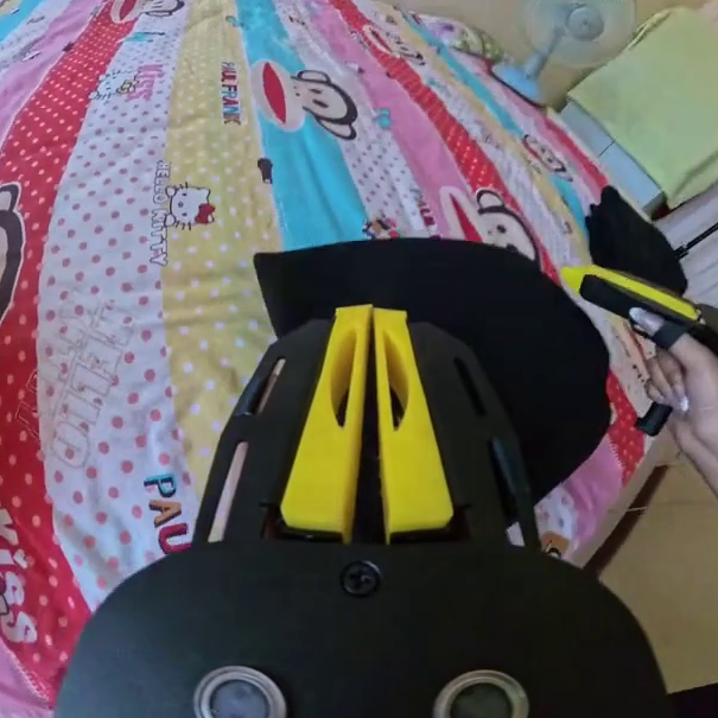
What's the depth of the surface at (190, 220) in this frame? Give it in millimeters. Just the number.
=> 271
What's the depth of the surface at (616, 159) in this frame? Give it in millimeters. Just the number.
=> 1347
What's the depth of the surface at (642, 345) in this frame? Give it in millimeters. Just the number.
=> 501
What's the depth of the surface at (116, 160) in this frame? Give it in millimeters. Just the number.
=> 257
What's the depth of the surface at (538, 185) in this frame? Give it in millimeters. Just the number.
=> 585
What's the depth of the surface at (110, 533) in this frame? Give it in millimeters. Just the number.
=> 174
